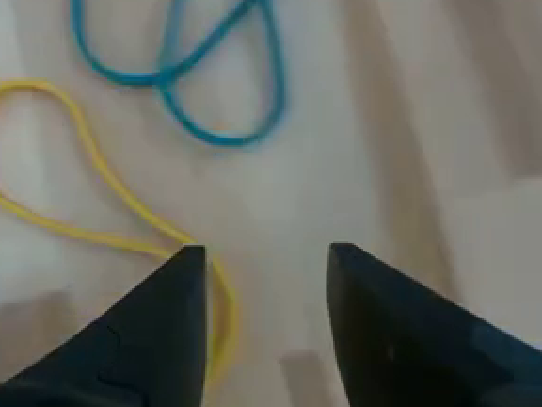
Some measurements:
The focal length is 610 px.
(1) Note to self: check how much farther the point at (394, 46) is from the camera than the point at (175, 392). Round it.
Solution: 8 cm
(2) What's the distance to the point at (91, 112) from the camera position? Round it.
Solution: 14 cm
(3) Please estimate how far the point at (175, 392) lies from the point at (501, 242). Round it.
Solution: 10 cm
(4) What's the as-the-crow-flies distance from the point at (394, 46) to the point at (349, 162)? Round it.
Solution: 3 cm
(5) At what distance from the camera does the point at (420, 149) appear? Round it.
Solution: 15 cm
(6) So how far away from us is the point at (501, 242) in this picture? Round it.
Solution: 15 cm
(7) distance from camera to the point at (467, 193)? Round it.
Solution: 15 cm
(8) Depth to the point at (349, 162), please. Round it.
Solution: 15 cm
